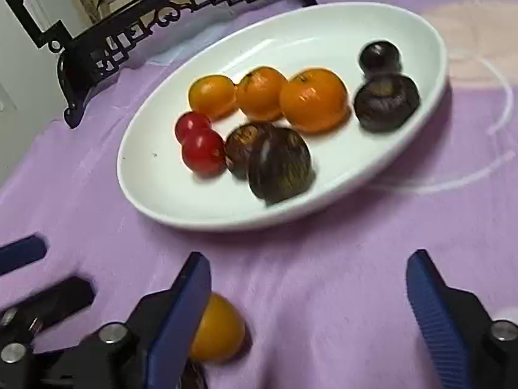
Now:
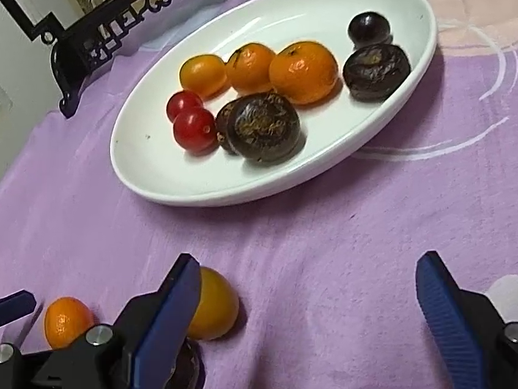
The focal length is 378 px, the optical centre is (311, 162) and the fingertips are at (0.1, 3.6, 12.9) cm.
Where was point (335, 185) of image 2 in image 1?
[343, 215]
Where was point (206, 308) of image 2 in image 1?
[211, 330]
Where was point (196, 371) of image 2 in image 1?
out of view
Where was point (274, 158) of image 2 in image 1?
[283, 187]
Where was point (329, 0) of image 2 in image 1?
[340, 26]
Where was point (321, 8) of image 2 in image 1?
[332, 34]
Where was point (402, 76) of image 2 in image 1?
[411, 108]
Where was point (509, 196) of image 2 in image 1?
[513, 231]
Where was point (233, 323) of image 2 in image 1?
[239, 348]
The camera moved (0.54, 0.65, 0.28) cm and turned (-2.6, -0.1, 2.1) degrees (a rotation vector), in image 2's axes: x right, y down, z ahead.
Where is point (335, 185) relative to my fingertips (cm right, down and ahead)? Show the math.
In image 1: (343, 215)
Lens distortion: too large to triangulate
Depth ≈ 20.3 cm
Right of the camera = (x - centre x) * depth / focal length = (335 - 311) * 20.3 / 378 = 1.3 cm
Down from the camera = (y - centre y) * depth / focal length = (185 - 162) * 20.3 / 378 = 1.2 cm
From the fingertips = (right, down, depth) - fingertips = (1.3, 1.2, 20.3) - (0.1, 3.6, 12.9) = (1.2, -2.4, 7.4) cm
Would closing now pinch that exact spot? no
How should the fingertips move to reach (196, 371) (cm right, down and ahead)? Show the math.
In image 1: out of view, so can't triangulate
Depth ≈ 14.8 cm
Right of the camera ≈ -5.3 cm
Down from the camera ≈ 9.6 cm
From the fingertips = (right, down, depth) - fingertips = (-5.3, 9.6, 14.8) - (0.1, 3.6, 12.9) = (-5.4, 6.0, 1.9) cm
Would closing now pinch that exact spot? no
